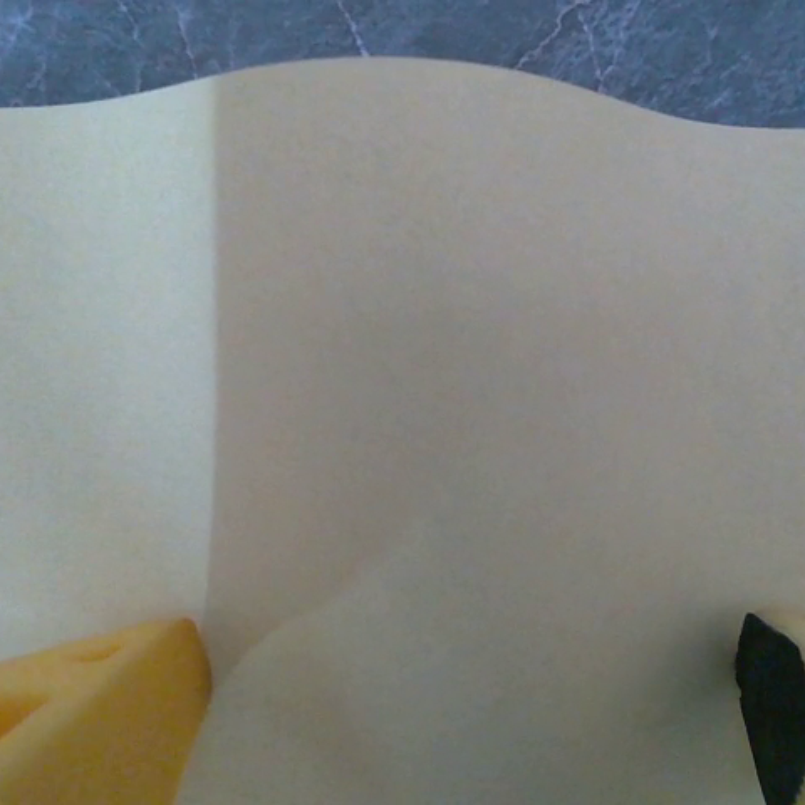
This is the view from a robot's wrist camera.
- Tell me if the tool tip is pointed at the paper at (x=571, y=378) with no more than 2 centimeters of miss. True or false?
- False
- Determine if the end effector, advanced 3 centimeters along its pointing direction, would still be short of the paper at (x=571, y=378). True or false?
- False
